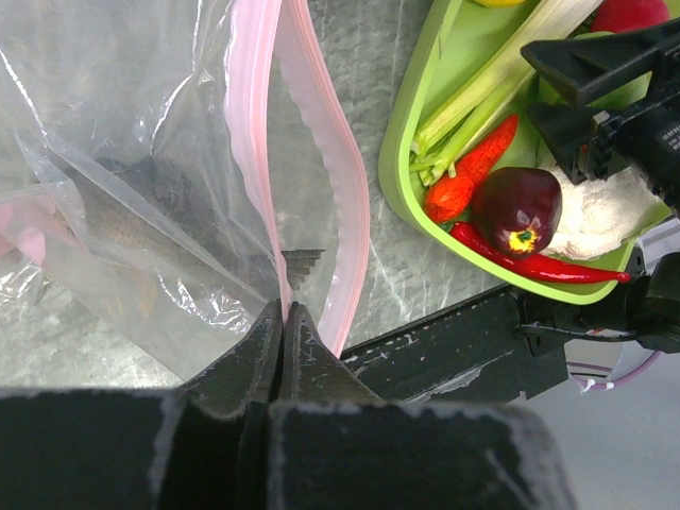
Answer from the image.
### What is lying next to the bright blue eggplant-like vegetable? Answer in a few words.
It's dark purple, not blue

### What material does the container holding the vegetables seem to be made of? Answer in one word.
Plastic

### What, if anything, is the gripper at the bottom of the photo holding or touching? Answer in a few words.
The pink-edged opening of a clear bag

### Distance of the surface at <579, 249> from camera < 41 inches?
yes

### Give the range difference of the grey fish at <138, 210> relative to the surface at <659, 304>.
approx. -4.1 inches

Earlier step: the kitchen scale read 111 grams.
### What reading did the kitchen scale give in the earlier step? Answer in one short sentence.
The kitchen scale read 111 grams.

